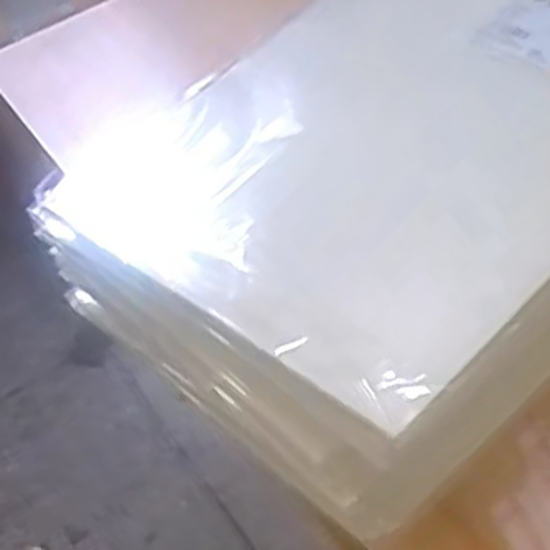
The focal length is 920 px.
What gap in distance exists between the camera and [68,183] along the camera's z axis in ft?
1.83

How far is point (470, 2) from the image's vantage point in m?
0.60

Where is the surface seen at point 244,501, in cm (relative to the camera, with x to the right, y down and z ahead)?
(-4.9, 35.5, 143.0)

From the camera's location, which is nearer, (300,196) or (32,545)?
(300,196)

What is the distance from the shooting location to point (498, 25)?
0.59 m

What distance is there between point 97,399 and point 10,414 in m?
0.15

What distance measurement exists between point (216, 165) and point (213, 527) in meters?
0.99

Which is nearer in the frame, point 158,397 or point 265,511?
point 265,511

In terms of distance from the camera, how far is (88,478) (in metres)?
1.51

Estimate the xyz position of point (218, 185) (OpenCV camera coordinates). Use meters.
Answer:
(-0.032, -0.051, 0.542)

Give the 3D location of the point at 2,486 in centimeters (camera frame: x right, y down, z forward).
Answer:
(-44.4, 34.6, 151.2)

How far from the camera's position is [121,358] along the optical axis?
1636 millimetres

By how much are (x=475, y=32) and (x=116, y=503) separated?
109.3 centimetres

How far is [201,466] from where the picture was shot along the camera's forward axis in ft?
4.86

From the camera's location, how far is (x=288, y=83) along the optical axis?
57.4cm

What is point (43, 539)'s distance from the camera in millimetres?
1452

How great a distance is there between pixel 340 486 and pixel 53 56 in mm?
541

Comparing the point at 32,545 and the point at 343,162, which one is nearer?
the point at 343,162

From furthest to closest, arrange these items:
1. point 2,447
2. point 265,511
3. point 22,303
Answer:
point 22,303 → point 2,447 → point 265,511

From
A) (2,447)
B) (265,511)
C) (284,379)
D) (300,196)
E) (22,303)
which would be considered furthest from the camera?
(22,303)

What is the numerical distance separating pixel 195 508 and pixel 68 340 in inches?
16.33

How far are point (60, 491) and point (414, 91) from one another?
3.696 feet

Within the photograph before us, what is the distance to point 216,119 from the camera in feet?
1.87
